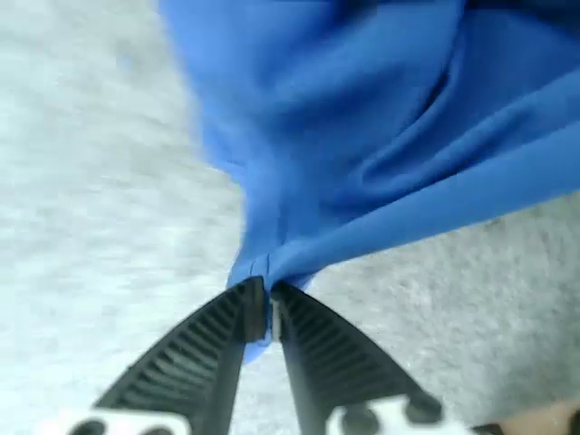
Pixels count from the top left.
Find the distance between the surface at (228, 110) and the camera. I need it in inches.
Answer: 6.8 inches
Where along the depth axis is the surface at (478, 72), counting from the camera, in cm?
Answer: 16.3 centimeters
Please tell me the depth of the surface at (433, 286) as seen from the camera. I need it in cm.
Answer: 20.1 centimeters
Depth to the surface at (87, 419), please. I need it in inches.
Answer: 2.8 inches
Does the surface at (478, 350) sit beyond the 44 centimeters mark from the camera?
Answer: No
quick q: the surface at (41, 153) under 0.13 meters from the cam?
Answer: No
